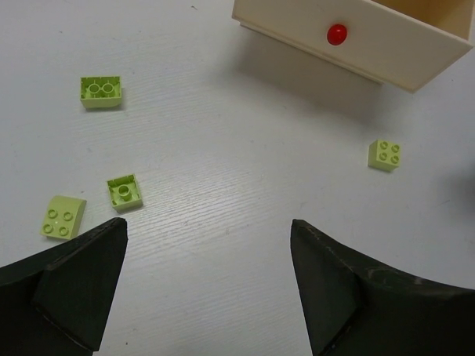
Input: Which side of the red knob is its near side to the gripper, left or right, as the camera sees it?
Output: left
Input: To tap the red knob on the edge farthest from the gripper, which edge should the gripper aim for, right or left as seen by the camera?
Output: right
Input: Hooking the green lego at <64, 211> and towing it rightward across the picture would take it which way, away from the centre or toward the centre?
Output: toward the centre
